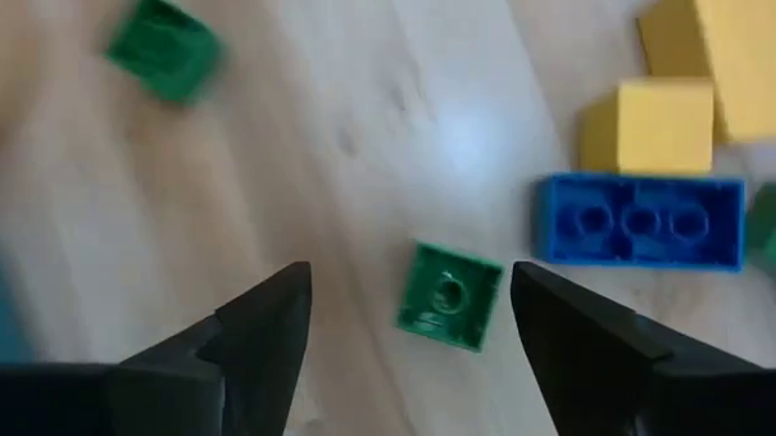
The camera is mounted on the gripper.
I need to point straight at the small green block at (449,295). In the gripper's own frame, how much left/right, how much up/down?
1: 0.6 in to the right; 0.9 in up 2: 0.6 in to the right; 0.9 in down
2
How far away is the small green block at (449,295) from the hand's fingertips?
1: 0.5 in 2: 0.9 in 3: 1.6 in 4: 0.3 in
3
